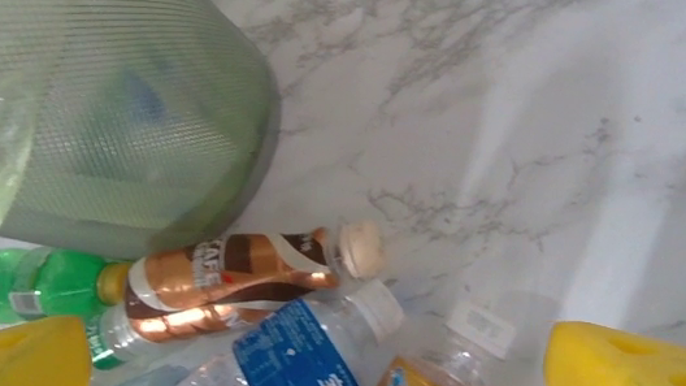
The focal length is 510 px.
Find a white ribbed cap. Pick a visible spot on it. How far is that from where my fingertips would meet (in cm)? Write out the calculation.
Where the fingertips would meet: pixel (317, 347), depth ≈ 9.3 cm
White ribbed cap: pixel (359, 239), depth ≈ 29.7 cm
Ahead = object depth − fingertip depth = 29.7 − 9.3 = 20.4 cm
Right of the fingertips ≈ 2.6 cm
Down from the fingertips ≈ 1.6 cm
Distance = √(ahead² + right² + down²) = √(20.4² + 2.6² + 1.6²) = 20.6 cm
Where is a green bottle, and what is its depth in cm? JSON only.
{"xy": [18, 285], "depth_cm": 38.6}
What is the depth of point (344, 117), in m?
0.374
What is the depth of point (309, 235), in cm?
30.9
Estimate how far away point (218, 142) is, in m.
0.340
